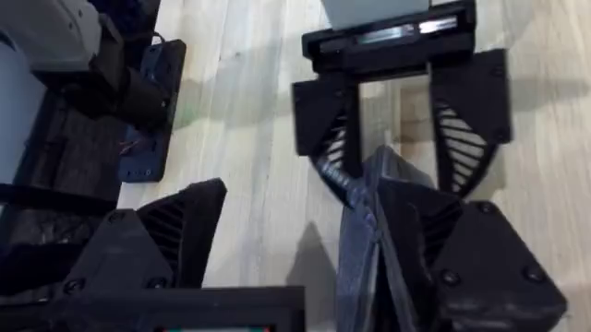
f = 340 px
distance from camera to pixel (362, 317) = 21.9 cm
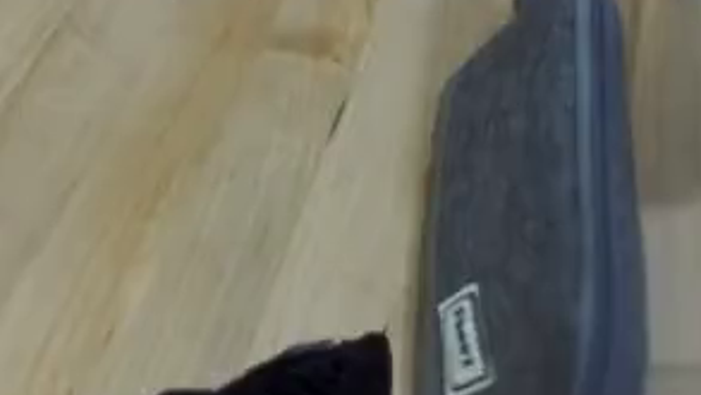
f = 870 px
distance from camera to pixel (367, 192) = 38.3 cm
